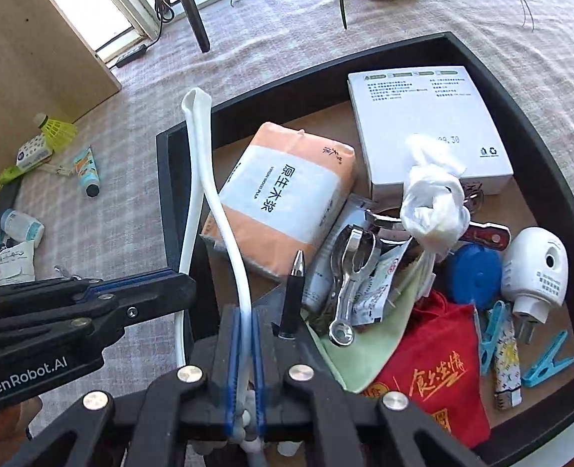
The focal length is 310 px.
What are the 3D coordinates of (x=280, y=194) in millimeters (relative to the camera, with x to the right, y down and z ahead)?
(-4, -26, 202)

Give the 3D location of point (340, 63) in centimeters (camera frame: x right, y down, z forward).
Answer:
(5.0, -14.4, 23.2)

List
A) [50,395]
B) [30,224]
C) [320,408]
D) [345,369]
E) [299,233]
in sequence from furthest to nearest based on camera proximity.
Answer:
1. [30,224]
2. [50,395]
3. [299,233]
4. [345,369]
5. [320,408]

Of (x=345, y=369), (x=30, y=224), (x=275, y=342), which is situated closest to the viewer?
(x=275, y=342)

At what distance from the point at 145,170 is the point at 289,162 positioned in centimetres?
18.6

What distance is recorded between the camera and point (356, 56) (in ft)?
0.759

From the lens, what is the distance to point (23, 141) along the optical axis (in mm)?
377

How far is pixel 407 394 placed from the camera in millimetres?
147

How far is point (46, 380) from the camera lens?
57mm

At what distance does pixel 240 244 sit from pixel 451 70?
0.766 ft

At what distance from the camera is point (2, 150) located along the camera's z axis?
14.47 inches

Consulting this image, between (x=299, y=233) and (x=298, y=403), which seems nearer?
(x=298, y=403)

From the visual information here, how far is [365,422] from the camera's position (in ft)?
0.211

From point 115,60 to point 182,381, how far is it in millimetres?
558

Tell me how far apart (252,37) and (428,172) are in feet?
1.010

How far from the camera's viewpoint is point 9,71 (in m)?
0.272

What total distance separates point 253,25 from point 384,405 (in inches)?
17.38

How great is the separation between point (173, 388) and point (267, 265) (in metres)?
0.127

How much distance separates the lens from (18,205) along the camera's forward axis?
0.374 metres

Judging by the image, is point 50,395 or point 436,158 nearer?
point 436,158

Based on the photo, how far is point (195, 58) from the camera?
35.6 cm

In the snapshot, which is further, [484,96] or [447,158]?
[484,96]

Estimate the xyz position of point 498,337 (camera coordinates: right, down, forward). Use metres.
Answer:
(0.149, 0.069, 0.166)
